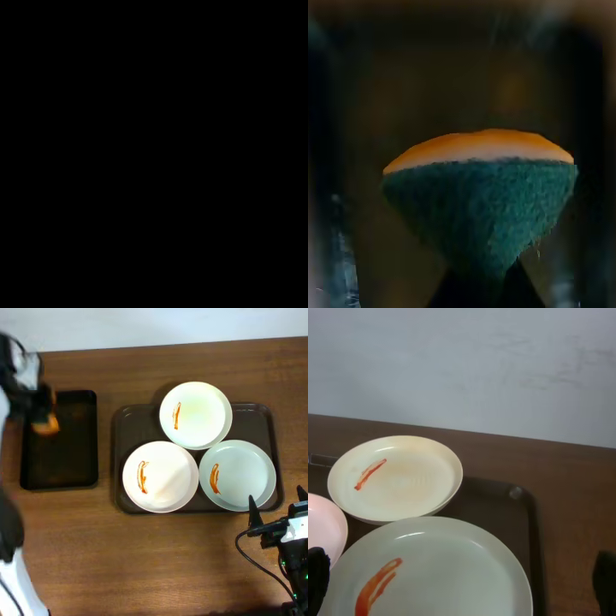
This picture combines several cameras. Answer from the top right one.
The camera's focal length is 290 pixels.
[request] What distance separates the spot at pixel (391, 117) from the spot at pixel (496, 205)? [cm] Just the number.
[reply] 17
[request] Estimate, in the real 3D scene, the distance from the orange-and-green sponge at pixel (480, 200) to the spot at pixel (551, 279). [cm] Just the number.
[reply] 21
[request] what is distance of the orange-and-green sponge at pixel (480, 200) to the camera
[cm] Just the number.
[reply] 7
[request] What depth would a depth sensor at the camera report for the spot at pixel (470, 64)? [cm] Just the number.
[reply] 23
